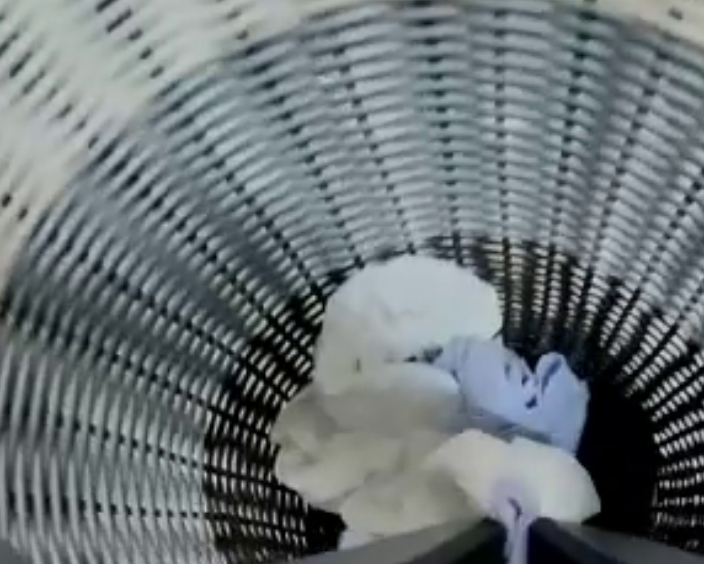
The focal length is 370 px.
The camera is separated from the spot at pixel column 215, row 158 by 202 mm.
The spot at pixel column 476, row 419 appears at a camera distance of 218 mm.
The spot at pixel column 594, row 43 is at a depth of 118 mm.
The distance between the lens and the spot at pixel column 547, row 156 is 171 mm.
